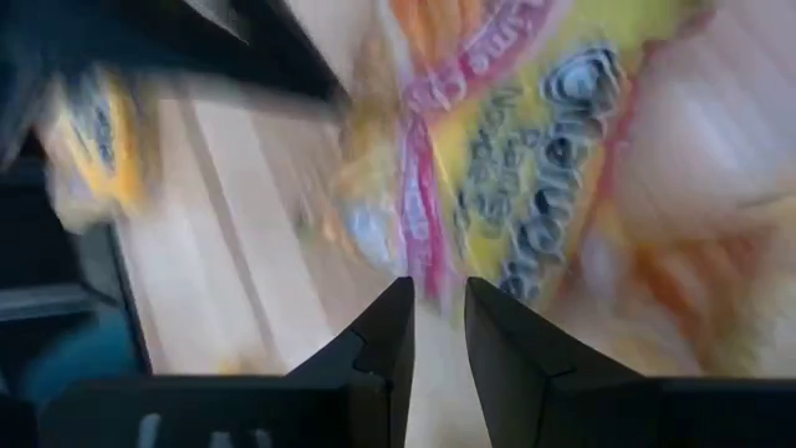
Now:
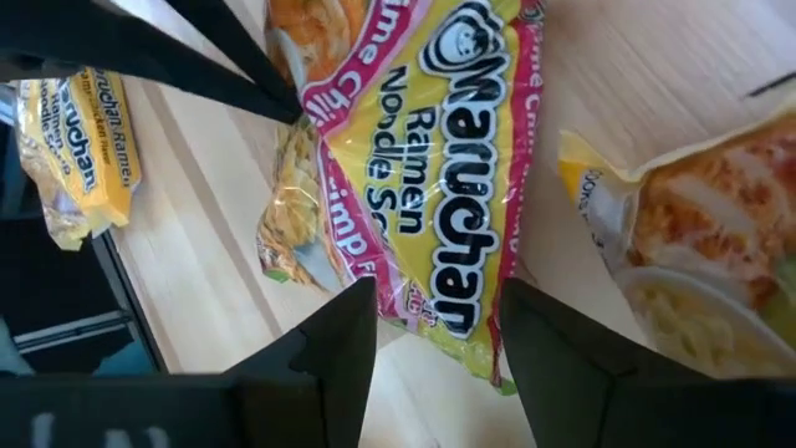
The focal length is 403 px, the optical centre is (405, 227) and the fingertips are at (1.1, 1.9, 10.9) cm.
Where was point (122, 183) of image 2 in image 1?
[139, 177]
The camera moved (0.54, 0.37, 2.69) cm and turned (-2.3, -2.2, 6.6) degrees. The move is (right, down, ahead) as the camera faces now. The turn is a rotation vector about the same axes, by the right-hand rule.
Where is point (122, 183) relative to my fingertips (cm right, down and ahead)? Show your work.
Match in image 1: (139, 177)
Lens distortion: small
With the camera's turn undone = (139, 177) rotated by (2.3, 2.2, -6.6) degrees = (155, 191)
Parallax in x = 155 - 122 = 33 px
Pixels from centre = 155 - 405 = -250 px
Depth = (focal length * move right - pixels from centre * move ahead) / parallax = (403 * 0.54 - (-250) * 2.69) / 33 = (217.62 - (-672.5)) / 33 = 890.12 / 33 = 27.0 cm
Right of the camera ~ -19.2 cm
Down from the camera ~ -3.0 cm
From the fingertips = (right, down, depth) - fingertips = (-19.2, -3.0, 27.0) - (1.1, 1.9, 10.9) = (-20.3, -4.9, 16.1) cm
Between the fingers? no
